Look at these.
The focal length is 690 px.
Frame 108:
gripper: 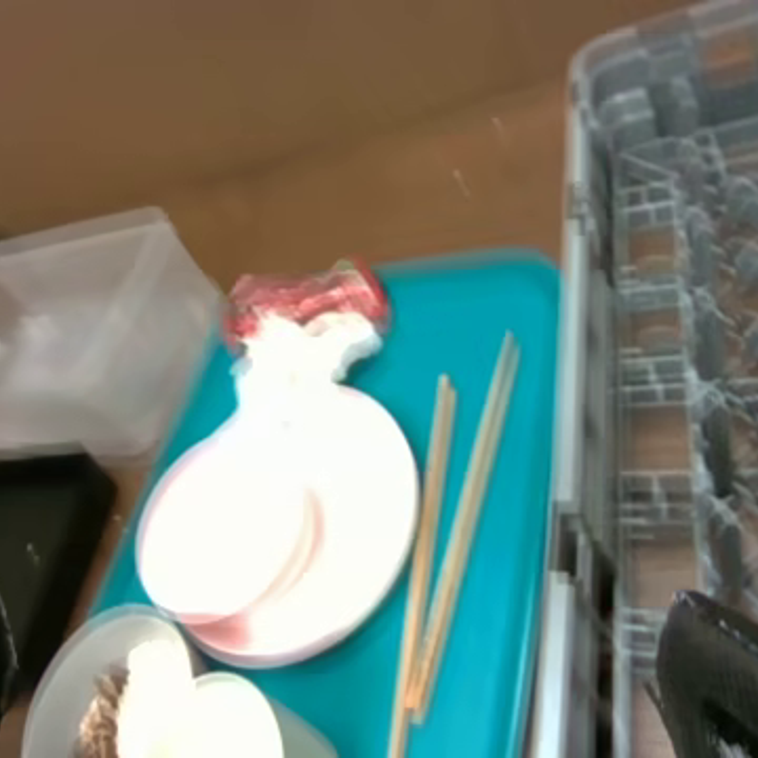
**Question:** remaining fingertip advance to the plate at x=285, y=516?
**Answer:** Approximately 290 mm

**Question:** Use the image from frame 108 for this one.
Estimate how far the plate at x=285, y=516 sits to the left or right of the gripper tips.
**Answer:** Left by 31 mm

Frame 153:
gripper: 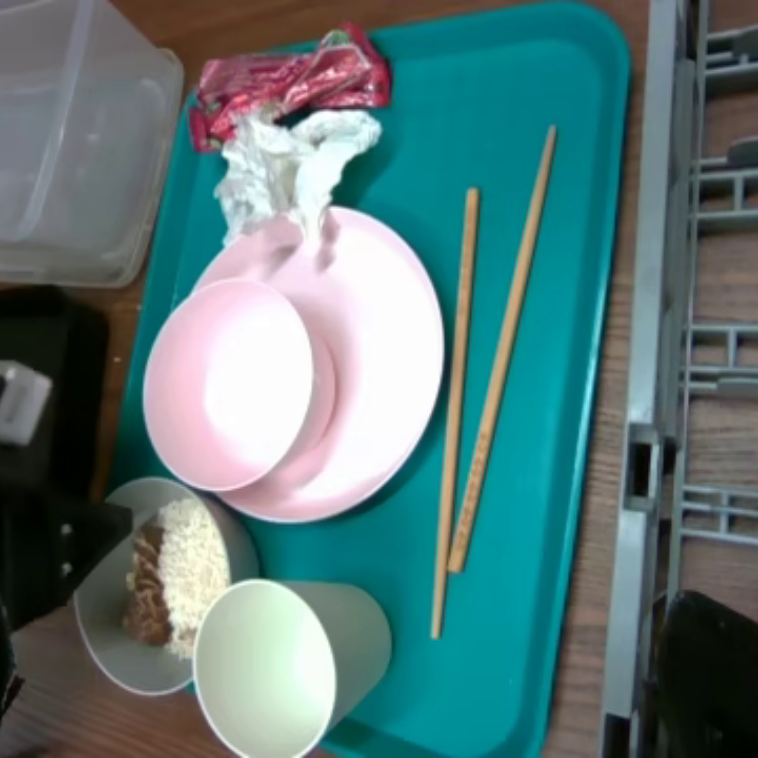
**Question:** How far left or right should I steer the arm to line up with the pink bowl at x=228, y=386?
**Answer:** Left by 65 mm

